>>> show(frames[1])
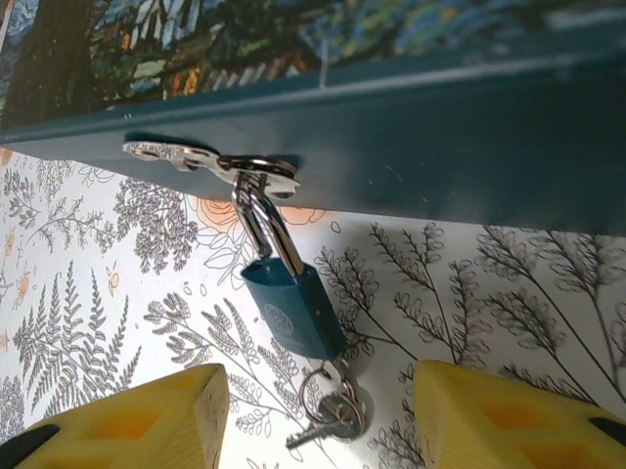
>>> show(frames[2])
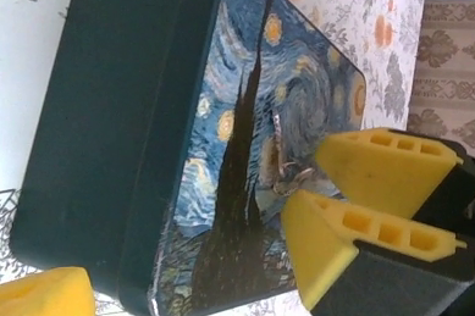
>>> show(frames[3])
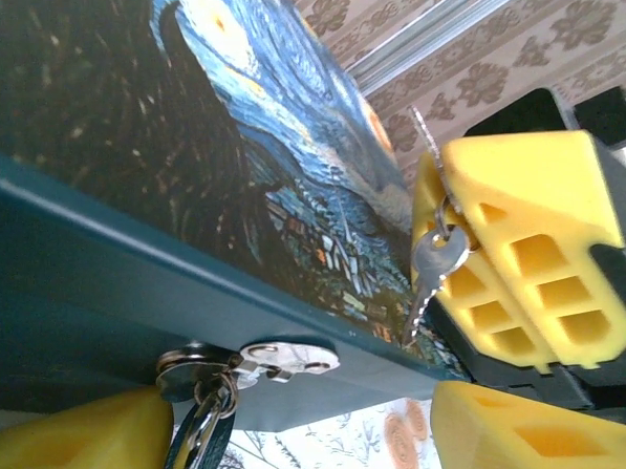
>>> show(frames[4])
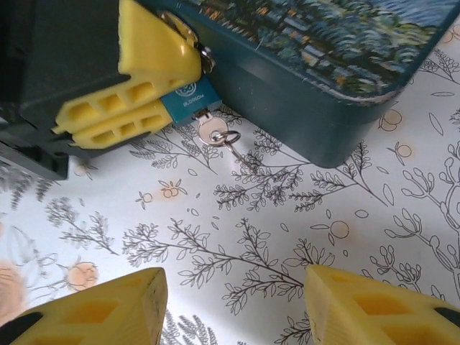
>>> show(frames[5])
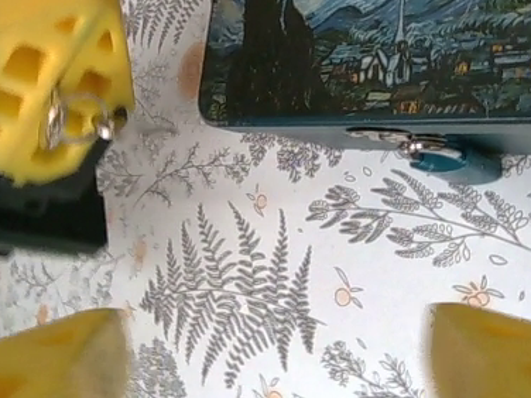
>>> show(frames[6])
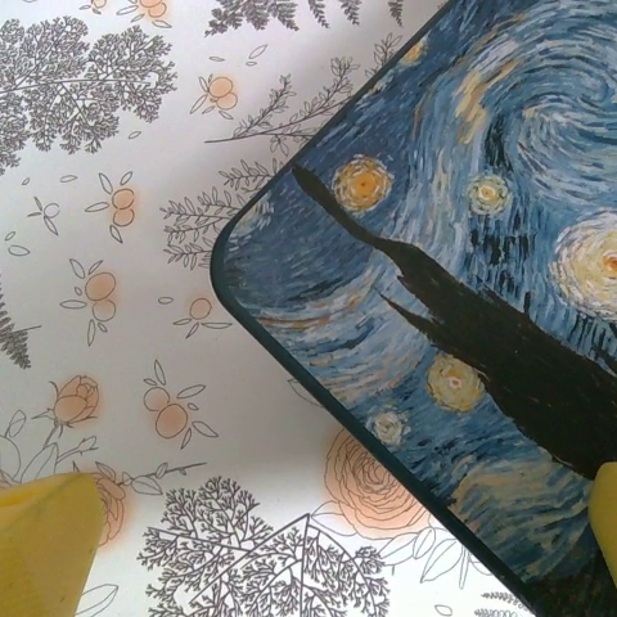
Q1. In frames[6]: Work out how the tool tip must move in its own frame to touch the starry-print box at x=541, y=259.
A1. Right: 4.2 cm / up: 3.4 cm / forward: 3.3 cm.

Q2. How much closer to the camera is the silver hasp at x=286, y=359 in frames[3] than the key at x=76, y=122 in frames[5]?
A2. 8.8 cm.

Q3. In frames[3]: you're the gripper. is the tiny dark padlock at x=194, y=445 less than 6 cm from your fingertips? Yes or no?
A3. Yes.

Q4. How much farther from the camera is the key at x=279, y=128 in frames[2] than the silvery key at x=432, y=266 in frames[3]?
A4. 10.8 cm.

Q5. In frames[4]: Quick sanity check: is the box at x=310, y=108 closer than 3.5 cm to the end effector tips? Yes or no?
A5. No.

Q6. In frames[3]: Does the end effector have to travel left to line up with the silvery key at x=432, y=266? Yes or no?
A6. No.

